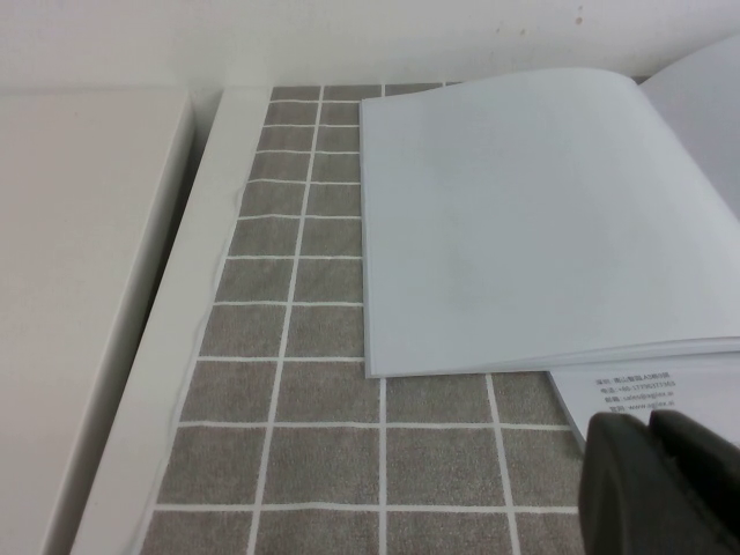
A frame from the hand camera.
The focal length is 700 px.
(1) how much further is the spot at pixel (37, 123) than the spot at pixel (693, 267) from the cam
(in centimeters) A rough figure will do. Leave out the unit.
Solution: 19
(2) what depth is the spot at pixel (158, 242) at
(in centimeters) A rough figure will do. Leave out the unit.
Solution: 46
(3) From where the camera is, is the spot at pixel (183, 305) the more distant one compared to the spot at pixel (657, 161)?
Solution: No
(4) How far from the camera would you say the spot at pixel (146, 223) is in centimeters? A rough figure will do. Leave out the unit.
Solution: 45
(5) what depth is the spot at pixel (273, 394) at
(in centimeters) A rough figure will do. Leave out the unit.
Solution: 34
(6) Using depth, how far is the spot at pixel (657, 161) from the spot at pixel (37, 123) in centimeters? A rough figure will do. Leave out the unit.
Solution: 47
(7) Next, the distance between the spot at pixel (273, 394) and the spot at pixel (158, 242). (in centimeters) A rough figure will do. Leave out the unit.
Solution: 17
